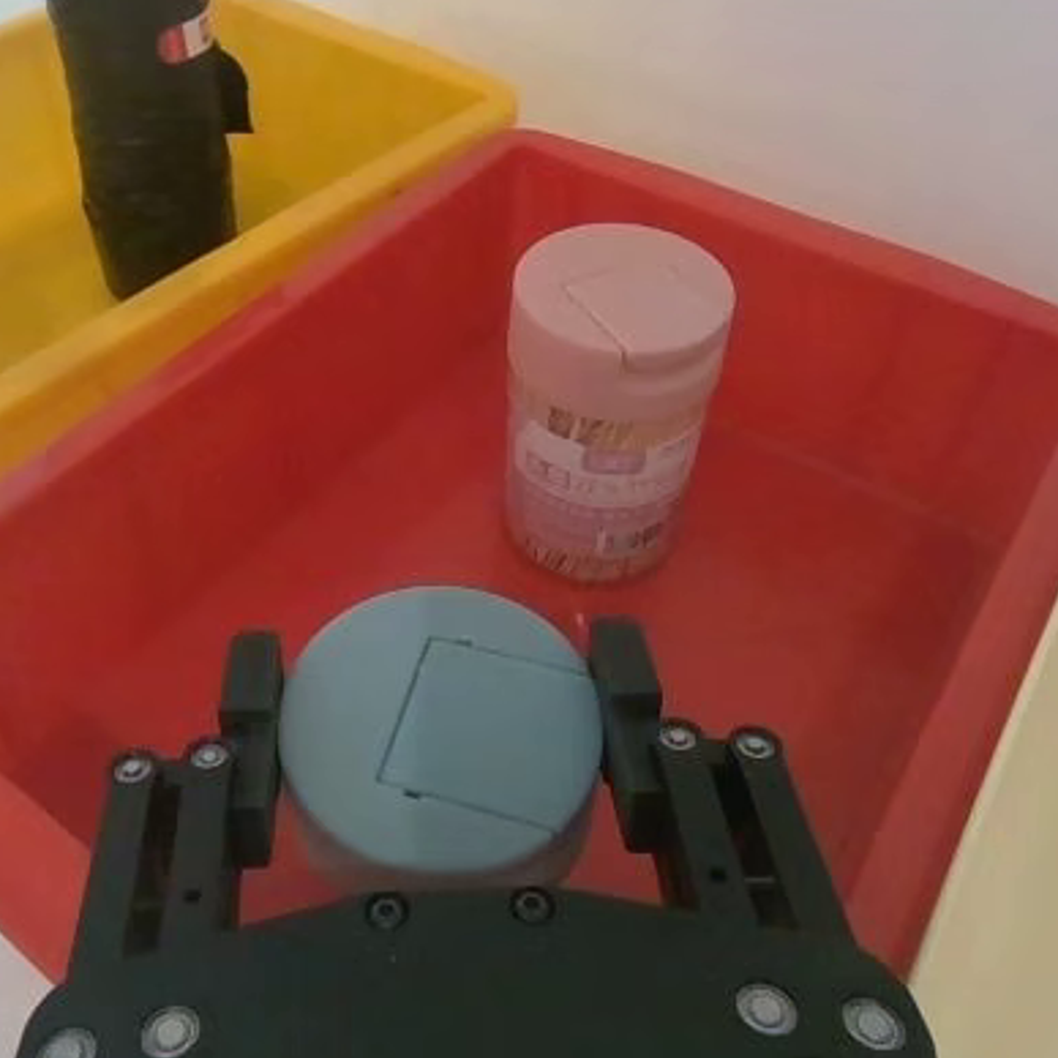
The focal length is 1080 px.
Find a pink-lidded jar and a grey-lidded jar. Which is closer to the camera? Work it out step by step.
Pink-lidded jar: pixel (614, 399), depth ≈ 23.4 cm
Grey-lidded jar: pixel (429, 734), depth ≈ 16.1 cm
Compare the depths: 16.1 < 23.4
Answer: grey-lidded jar
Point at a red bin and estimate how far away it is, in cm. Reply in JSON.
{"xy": [42, 573], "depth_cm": 22.6}
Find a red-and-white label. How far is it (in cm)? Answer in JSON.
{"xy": [181, 42], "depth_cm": 31.0}
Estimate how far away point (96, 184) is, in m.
0.34
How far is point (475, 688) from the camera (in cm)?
16.5
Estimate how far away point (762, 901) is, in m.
0.13
